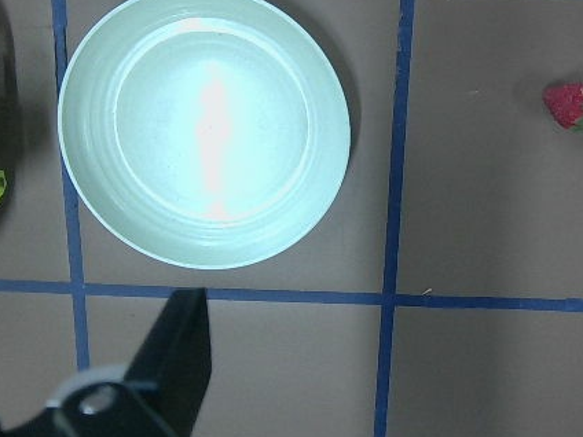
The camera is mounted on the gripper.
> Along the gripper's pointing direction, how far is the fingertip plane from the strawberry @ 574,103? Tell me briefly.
Something like 28.1 centimeters.
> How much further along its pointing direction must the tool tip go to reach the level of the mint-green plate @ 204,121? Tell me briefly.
29.5 centimeters along the approach axis.
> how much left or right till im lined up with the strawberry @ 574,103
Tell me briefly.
Roughly 12.8 centimeters to the right.
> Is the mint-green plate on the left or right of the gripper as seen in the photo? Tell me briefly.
Left!
